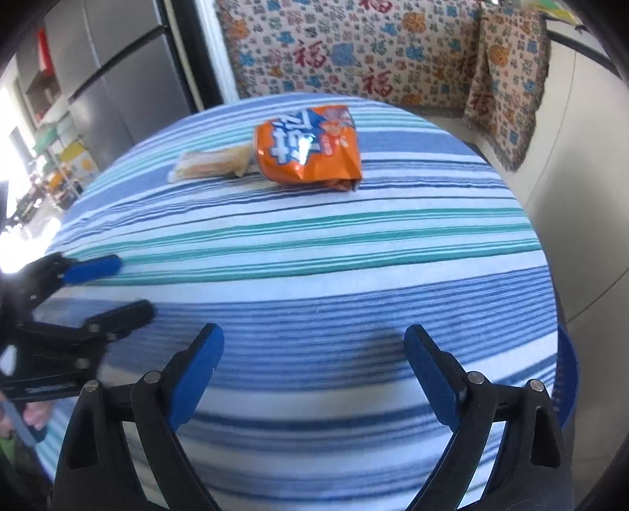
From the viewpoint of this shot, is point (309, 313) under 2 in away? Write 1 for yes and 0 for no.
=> 0
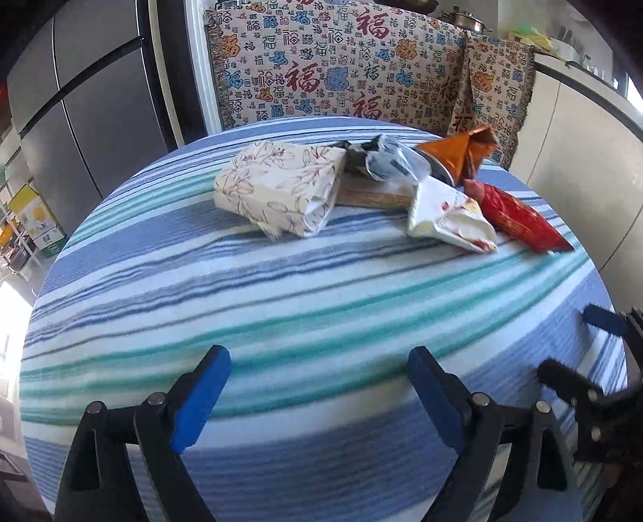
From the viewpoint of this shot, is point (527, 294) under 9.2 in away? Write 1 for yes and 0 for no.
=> 1
